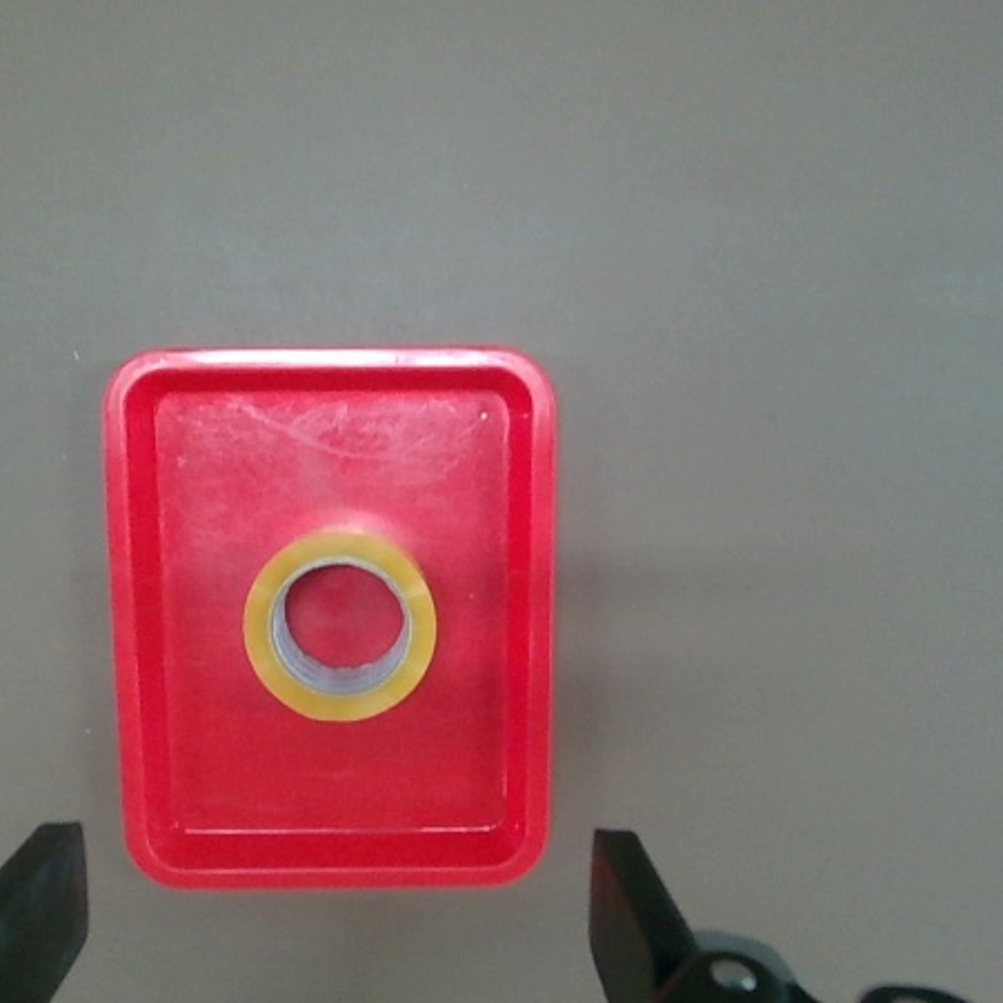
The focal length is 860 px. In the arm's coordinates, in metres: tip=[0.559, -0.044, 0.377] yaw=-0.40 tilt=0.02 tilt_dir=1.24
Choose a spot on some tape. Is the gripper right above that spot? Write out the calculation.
Tape: at (321, 690)
Going straight down, the gripper lands at: (380, 587)
Gap right in the image ≈ -0.035 m
Gap up in the image ≈ -0.060 m
Image right, in the arm's axes = (cos(yaw), sin(yaw)) = (cos(-0.40), sin(-0.40)) = (0.921, -0.389)
Image up, in the arm's axes = (-sin(yaw), cos(yaw)) = (0.389, 0.921)
Move = gap right * image right + gap up * image up = -0.035 * (0.921, -0.389) + (-0.060) * (0.389, 0.921) = (-0.056, -0.042) m
Target = tip + move = (0.559, -0.044) + (-0.056, -0.042) = (0.503, -0.086) m
Length of the move = sqrt((-0.056)^2 + (-0.042)^2) = 0.070 m
Lined up (within 0.02 m)? 0.070 >= 0.02, so no
